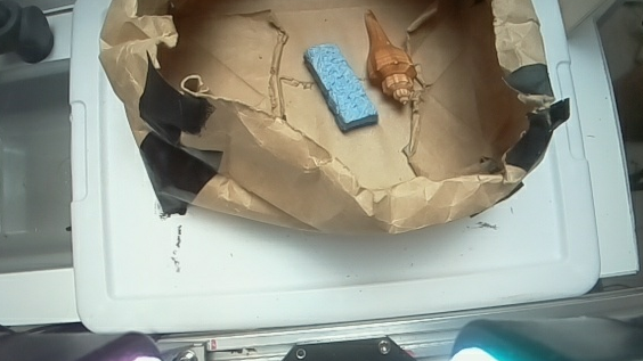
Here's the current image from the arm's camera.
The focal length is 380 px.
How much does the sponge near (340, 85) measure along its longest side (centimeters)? 7.4
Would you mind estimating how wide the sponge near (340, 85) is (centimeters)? 3.0
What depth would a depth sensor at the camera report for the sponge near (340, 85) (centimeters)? 29.0
